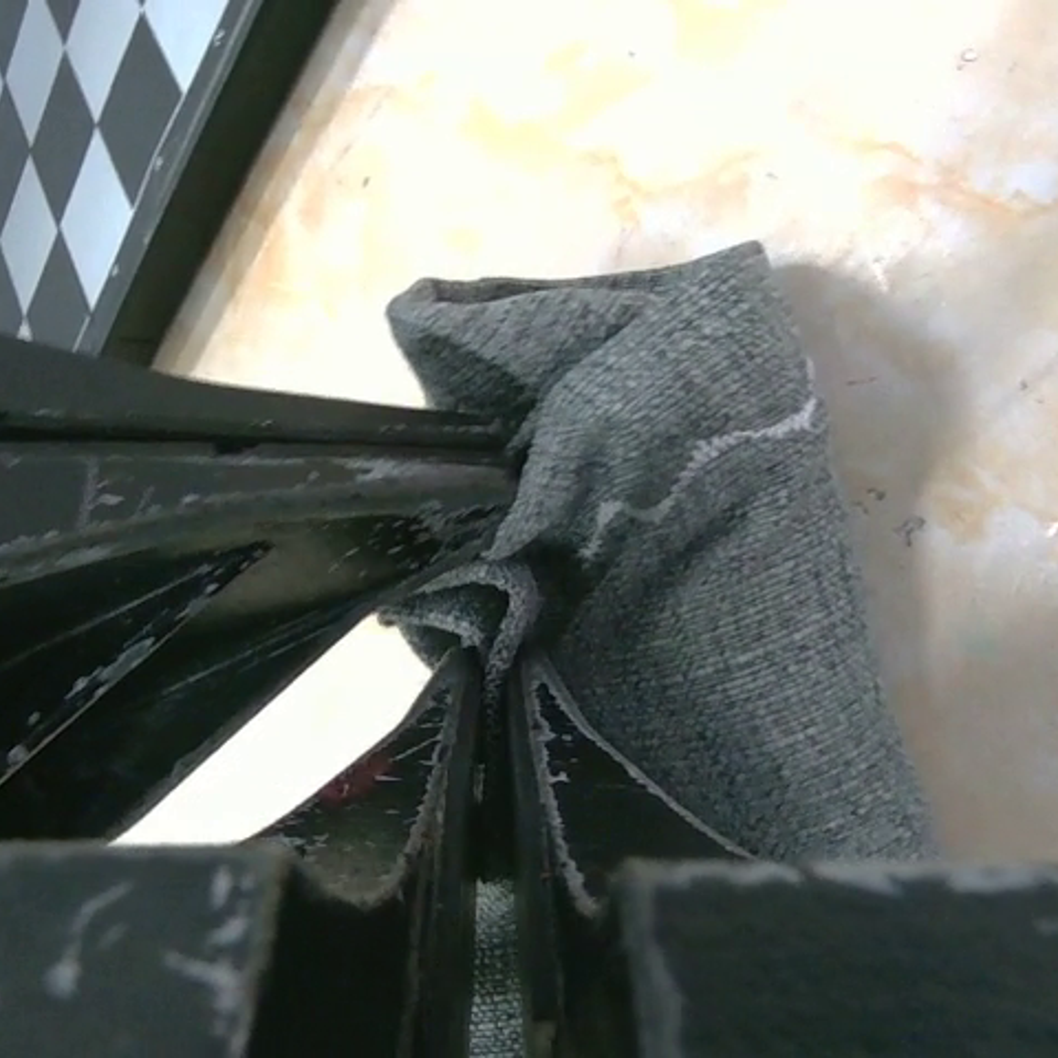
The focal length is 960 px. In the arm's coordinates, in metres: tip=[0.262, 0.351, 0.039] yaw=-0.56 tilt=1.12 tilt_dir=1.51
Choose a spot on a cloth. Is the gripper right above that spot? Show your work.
Cloth: at (668, 560)
Going straight down, the gripper lands at: (497, 666)
Error right in the picture ≈ 0.033 m
Error up in the picture ≈ 0.016 m
Picture right, in the arm's axes = (cos(yaw), sin(yaw)) = (cos(-0.56), sin(-0.56)) = (0.847, -0.531)
Picture up, in the arm's axes = (-sin(yaw), cos(yaw)) = (0.531, 0.847)
Move = error right · picture right + error up · picture up = 0.033 · (0.847, -0.531) + 0.016 · (0.531, 0.847) = (0.036, -0.004) m
New position = tip + move = (0.262, 0.351) + (0.036, -0.004) = (0.298, 0.347) m
Length of the move = √(0.036² + (-0.004)²) = 0.036 m
Lined up (within 0.02 m)? 0.036 ≥ 0.02, so no
